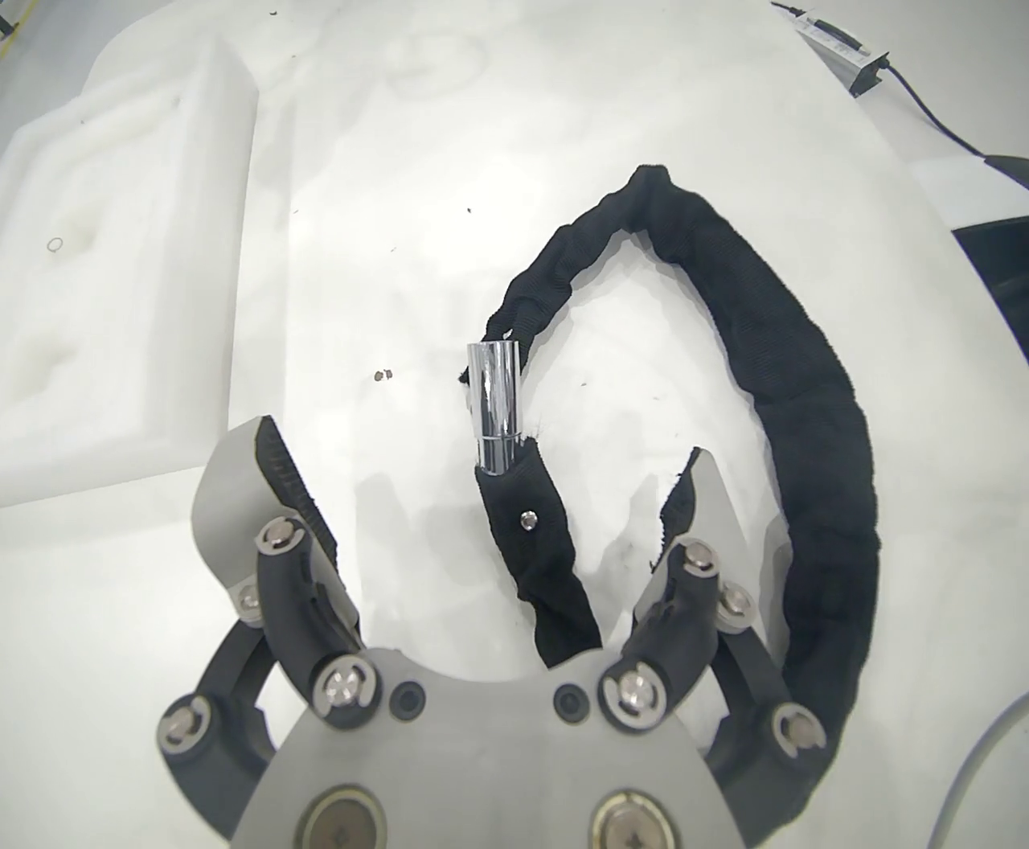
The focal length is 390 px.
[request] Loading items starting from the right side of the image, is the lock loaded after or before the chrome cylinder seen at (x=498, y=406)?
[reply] Before.
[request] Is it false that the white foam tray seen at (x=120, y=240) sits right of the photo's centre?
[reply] Yes.
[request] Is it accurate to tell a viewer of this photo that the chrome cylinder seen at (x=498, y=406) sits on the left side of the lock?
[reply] Yes.
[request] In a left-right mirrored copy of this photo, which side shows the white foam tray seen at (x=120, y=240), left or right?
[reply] Right.
